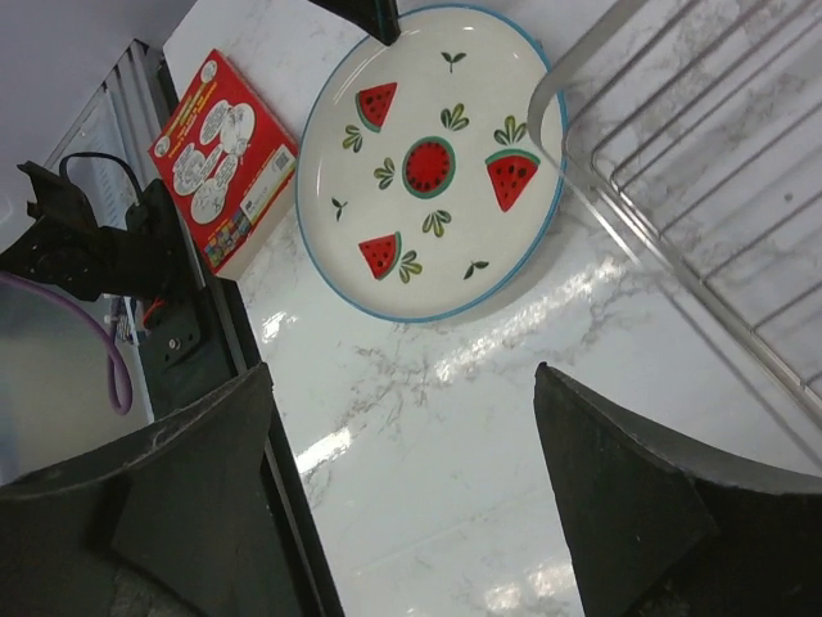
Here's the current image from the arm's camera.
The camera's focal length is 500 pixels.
The dish rack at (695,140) is to the right of the end effector, true? Yes or no?
yes
teleop check: sideways distance from claw to the red printed packet? Spell it out.
left one hundred sixty-five millimetres
What forward distance along the approach axis separates the fingertips from the dish rack? Spell it out.
one hundred fifty-nine millimetres
Tell me the gap between the fingertips and the plate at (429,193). Spell it out.
two hundred seventeen millimetres
How far in front of the tool tip does the red printed packet sit along the approach axis, ignoring sideways offset? Spell it out.
three hundred twenty-six millimetres
